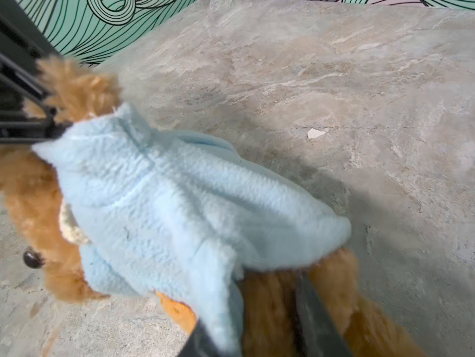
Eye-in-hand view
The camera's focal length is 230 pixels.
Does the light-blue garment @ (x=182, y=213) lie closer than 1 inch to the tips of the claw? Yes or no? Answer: no
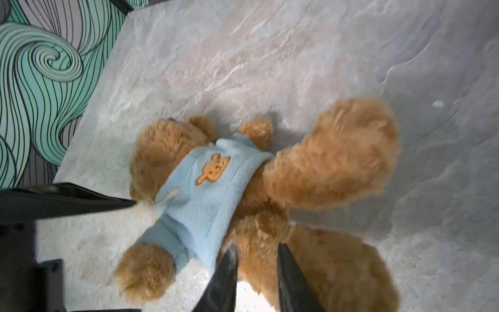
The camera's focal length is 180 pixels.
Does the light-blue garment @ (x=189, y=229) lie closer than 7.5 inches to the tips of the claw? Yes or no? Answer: yes
